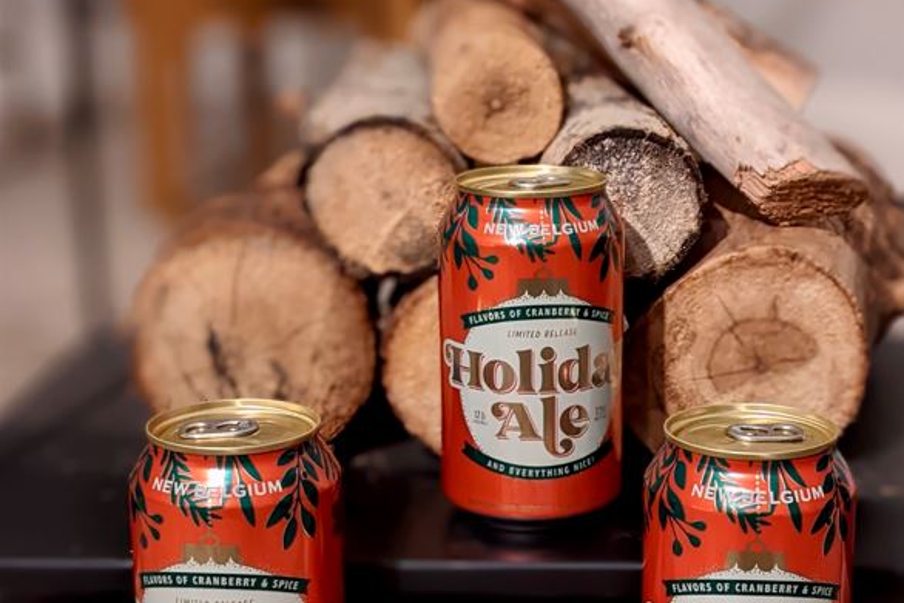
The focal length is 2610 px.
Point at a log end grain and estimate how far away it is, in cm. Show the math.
Position in the image: (253, 324)
Endpoints: (136, 303), (374, 346)
Size in the image = √((374 - 136)² + (346 - 303)²) = 242 px
Actual size ≈ 8.3 cm
Depth = focal length · actual size / size in the image = 2610 · 8.3 / 242 = 89.5 cm
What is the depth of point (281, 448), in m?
0.760
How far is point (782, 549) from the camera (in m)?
0.749
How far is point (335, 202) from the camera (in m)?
0.896
